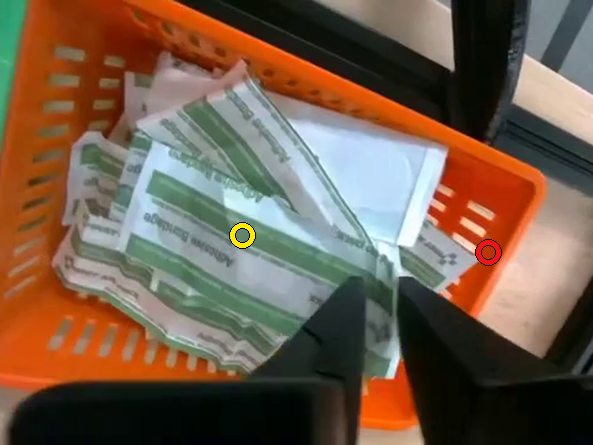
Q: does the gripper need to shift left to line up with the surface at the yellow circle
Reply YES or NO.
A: YES
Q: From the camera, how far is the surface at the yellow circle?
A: 11.4 cm
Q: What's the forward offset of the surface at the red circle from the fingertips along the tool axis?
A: 3.4 cm
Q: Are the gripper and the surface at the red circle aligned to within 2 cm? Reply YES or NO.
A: NO
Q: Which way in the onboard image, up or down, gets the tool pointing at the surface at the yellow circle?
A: up
